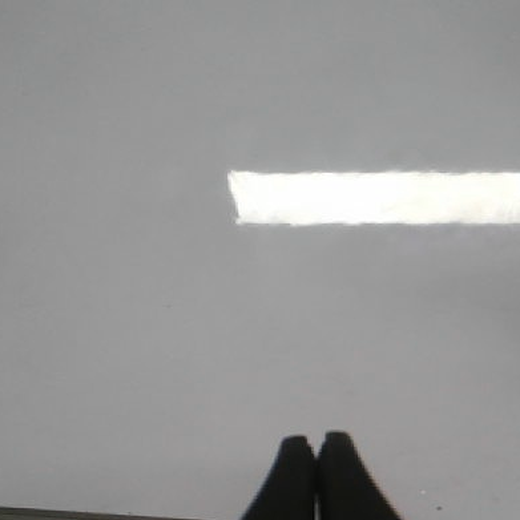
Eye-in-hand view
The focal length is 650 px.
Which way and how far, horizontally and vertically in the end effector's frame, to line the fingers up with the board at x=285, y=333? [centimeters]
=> 1.2 cm left, 4.4 cm down
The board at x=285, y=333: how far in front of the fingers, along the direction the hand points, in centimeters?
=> 17.2 cm
